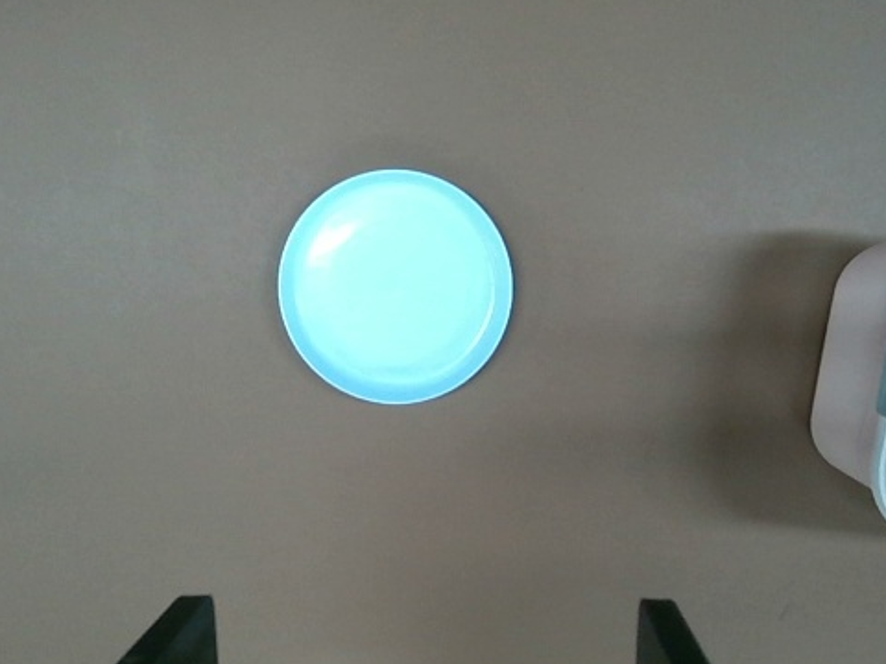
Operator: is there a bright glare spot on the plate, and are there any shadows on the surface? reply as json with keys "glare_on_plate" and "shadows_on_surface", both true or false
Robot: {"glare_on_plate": true, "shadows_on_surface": true}
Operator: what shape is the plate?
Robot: round, like a circle
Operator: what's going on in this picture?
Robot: a light blue plate sits on a plain grey-brown surface, with a pale rounded object partly cut off at the right edge and two dark gripper tips at the bottom.
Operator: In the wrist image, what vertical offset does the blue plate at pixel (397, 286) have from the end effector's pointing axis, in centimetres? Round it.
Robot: up 9
